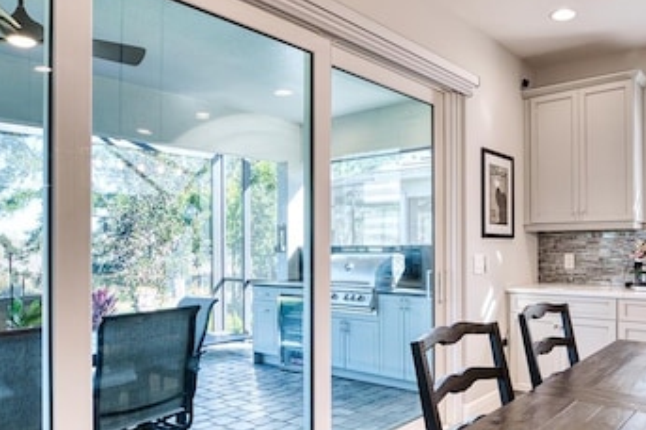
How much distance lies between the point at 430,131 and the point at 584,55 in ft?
5.20

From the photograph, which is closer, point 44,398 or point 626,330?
point 44,398

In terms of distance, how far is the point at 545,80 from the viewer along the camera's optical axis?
417 cm

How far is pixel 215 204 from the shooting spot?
2437 mm

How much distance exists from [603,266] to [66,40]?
12.0ft

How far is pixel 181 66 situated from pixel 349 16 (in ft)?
2.75

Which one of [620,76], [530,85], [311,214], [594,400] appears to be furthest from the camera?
[530,85]

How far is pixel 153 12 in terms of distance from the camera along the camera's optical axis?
222 cm

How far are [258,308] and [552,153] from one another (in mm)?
2644

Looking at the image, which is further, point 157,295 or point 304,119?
point 304,119

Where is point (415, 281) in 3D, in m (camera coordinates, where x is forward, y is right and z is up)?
(3.46, 0.65, -0.46)

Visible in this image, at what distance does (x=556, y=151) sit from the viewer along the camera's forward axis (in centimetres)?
386

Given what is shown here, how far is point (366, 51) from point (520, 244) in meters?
2.09

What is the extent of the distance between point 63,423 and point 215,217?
3.19 feet

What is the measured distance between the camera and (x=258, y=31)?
8.09 ft

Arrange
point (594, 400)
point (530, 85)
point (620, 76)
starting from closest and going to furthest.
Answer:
point (594, 400), point (620, 76), point (530, 85)

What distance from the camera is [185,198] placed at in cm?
232

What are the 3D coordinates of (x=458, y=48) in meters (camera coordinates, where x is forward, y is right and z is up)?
(3.44, 0.93, 1.11)

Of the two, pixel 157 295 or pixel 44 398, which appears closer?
pixel 44 398

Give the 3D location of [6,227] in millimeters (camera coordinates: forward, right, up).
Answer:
(1854, -944, -51)

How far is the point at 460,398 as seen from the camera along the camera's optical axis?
346 cm

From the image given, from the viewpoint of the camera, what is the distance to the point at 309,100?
2637mm

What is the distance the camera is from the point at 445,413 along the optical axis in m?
3.42
